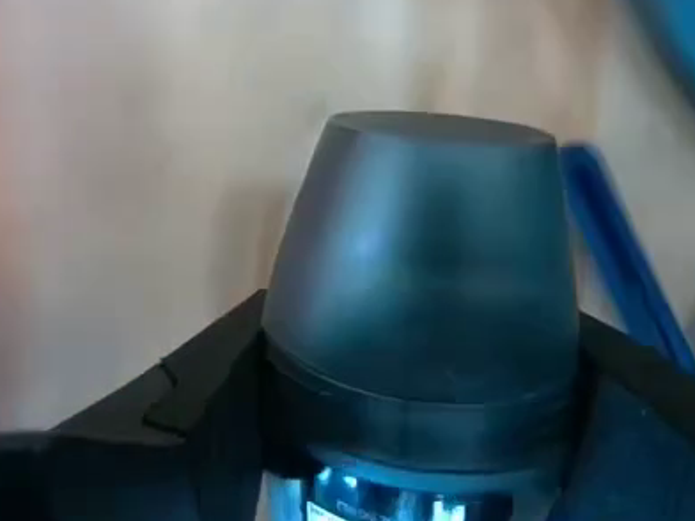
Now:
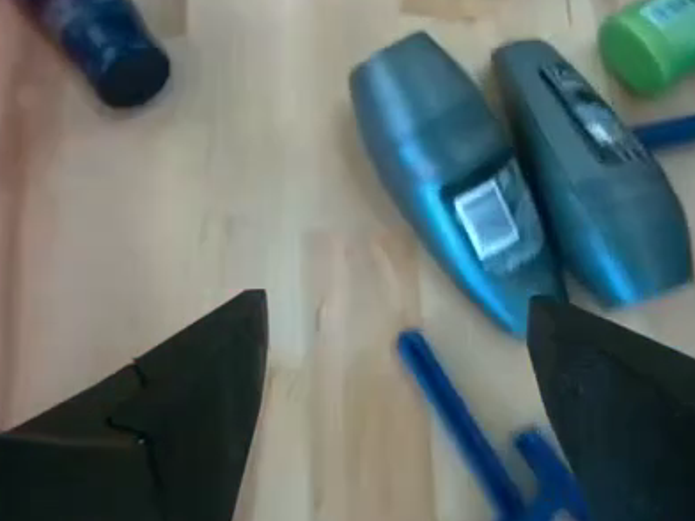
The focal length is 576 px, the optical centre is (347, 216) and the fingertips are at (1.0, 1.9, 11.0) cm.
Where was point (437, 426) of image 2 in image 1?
[598, 284]
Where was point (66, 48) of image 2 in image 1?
out of view
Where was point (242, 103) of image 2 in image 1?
out of view
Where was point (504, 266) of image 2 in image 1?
out of view
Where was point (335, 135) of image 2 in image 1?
out of view
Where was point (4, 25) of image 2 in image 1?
out of view
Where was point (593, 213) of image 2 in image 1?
out of view
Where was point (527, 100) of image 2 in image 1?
out of view
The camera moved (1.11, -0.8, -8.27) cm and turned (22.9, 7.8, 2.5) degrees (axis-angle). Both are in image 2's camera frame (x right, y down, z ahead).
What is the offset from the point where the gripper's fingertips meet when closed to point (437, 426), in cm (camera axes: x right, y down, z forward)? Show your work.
Same point in image 1: (598, 284)
Lens distortion: small
Without the rotation = (598, 284) rotated by (-22.9, -7.8, -2.5) degrees = (543, 522)
Disparity in x = 543 - 437 = 106 px
Pixels from centre = 543 - 347 = 196 px
Depth = (focal length · move right - pixels from centre · move ahead) / disparity = (576 · 1.11 - 196 · (-8.27)) / 106 = (639.36 - (-1620.92)) / 106 = 2260.28 / 106 = 21.3 cm
Right of the camera = (x - centre x) · depth / focal length = (437 - 347) · 21.3 / 576 = 3.3 cm
Down from the camera = (y - centre y) · depth / focal length = (426 - 216) · 21.3 / 576 = 7.8 cm
From the fingertips = (right, down, depth) - fingertips = (3.3, 7.8, 21.3) - (1.0, 1.9, 11.0) = (2.3, 5.9, 10.3) cm
Would the fingertips close on that exact spot? no
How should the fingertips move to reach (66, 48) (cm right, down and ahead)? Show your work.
Same point in image 1: out of view, so can't triangulate
Depth ≈ 21.0 cm
Right of the camera = (x - centre x) · depth / focal length = (66 - 347) · 21.0 / 576 = -10.2 cm
Down from the camera = (y - centre y) · depth / focal length = (48 - 216) · 21.0 / 576 = -6.1 cm
From the fingertips = (right, down, depth) - fingertips = (-10.2, -6.1, 21.0) - (1.0, 1.9, 11.0) = (-11.2, -8.0, 10.0) cm
Would the fingertips close on that exact spot? no
